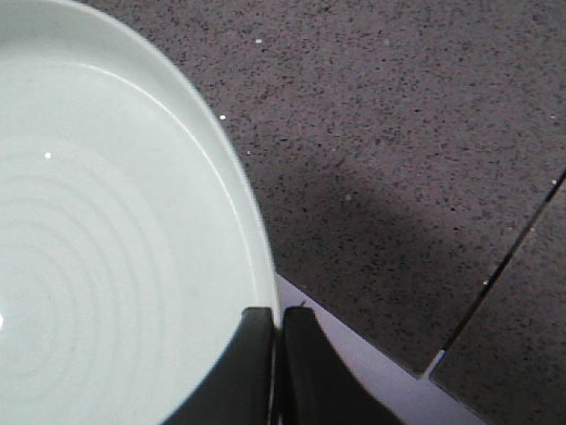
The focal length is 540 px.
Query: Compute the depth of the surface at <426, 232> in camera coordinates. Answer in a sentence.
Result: The estimated depth of the surface at <426, 232> from the camera is 29 cm.
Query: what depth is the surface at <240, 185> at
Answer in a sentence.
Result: In this image, the depth of the surface at <240, 185> is roughly 14 cm.
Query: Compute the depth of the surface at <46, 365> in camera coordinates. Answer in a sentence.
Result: Measured from the camera, the surface at <46, 365> is 16 cm away.
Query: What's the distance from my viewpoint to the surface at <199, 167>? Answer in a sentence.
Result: The camera is separated from the surface at <199, 167> by 14 cm.
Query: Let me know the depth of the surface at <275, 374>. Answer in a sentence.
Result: The surface at <275, 374> has a depth from the camera of 10 cm.
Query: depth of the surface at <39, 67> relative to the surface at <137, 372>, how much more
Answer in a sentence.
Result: The surface at <39, 67> is farther from the camera than the surface at <137, 372> by 2 cm.
